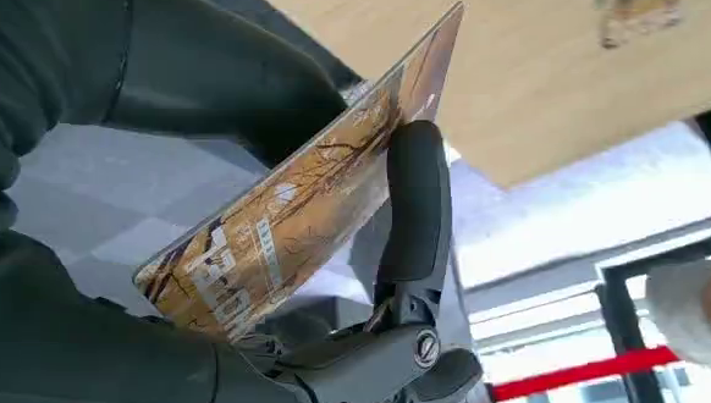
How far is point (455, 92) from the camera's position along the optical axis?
40.7cm

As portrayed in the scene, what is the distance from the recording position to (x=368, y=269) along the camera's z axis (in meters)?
1.33

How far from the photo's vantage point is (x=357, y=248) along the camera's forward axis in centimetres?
137.1

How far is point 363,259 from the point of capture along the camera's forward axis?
134.6cm

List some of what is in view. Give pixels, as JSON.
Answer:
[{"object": "card", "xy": [293, 208]}]

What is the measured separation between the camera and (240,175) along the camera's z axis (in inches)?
76.26
